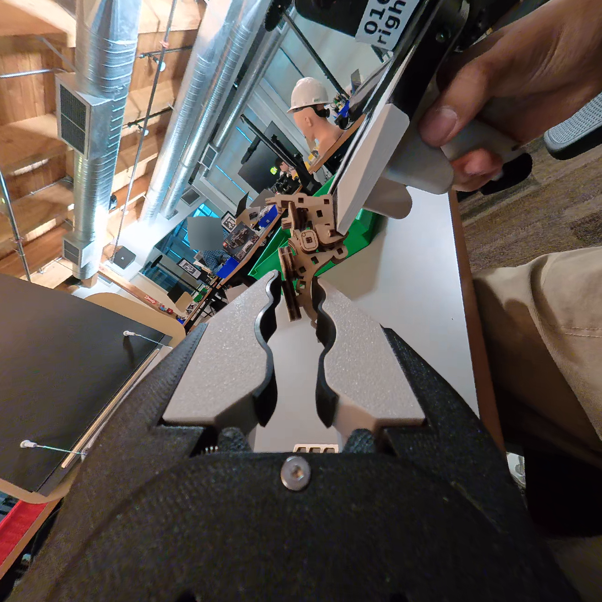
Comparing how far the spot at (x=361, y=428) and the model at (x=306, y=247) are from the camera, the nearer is the spot at (x=361, y=428).
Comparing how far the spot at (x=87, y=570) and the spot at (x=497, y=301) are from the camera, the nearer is the spot at (x=87, y=570).
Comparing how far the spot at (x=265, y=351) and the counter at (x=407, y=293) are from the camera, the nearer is the spot at (x=265, y=351).
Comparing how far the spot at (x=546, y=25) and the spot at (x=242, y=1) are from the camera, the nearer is the spot at (x=546, y=25).
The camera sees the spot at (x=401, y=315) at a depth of 27.0 cm.
